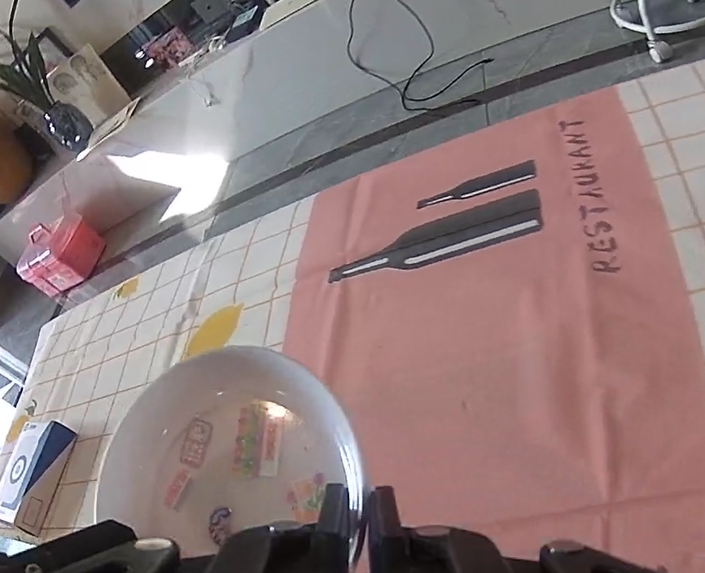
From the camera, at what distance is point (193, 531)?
7.26 inches

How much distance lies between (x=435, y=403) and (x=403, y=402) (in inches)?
0.94

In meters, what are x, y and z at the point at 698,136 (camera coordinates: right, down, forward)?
(0.243, -0.113, 0.374)

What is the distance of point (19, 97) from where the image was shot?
5.984 ft

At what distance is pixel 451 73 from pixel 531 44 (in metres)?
0.216

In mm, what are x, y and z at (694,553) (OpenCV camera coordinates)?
(156, 117, 225)

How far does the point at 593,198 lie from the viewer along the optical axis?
39.1 centimetres

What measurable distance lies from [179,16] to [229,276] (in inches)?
58.93

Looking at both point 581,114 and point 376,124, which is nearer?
point 581,114

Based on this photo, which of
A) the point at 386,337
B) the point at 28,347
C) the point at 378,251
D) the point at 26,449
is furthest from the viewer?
the point at 28,347

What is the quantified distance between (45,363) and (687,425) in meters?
0.734

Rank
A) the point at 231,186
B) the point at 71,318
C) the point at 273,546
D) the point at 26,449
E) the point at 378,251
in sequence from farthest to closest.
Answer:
the point at 231,186 → the point at 71,318 → the point at 26,449 → the point at 378,251 → the point at 273,546

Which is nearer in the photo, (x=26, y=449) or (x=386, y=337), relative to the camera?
(x=386, y=337)

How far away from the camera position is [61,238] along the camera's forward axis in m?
1.909

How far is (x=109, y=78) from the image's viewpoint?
1.848 metres

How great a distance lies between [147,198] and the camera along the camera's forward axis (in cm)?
198.4

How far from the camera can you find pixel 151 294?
0.664m

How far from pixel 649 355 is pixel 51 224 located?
2.099 meters

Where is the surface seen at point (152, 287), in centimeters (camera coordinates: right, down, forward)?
(-22.9, -0.2, 67.6)

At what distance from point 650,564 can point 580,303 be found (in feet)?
0.534

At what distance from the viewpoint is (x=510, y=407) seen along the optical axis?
1.084 feet

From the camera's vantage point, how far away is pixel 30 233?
7.044 ft

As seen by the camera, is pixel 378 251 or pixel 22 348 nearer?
pixel 378 251
